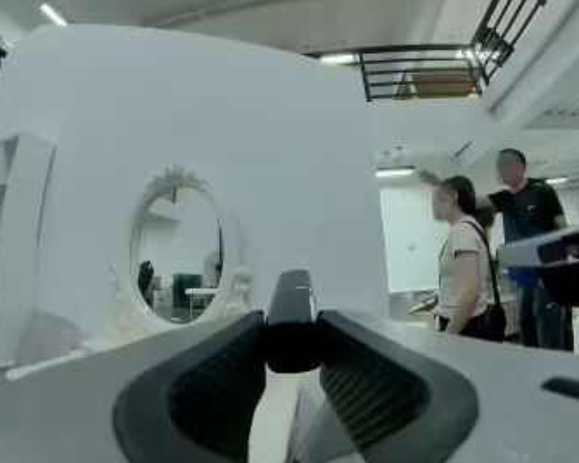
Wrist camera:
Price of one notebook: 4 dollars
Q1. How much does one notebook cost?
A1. One notebook costs 4 dollars.

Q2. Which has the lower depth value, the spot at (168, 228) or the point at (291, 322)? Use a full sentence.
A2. Of the spot at (168, 228) and the point at (291, 322), the shallower in depth is the point at (291, 322).

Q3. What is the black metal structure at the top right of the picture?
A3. A railing

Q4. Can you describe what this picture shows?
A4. A gripper points toward a white wall with an ornate oval mirror in front of it, while two people stand on the right, one with an arm raised.

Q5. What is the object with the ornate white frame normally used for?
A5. Looking at your reflection

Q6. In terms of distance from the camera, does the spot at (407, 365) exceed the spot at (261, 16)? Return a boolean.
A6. False

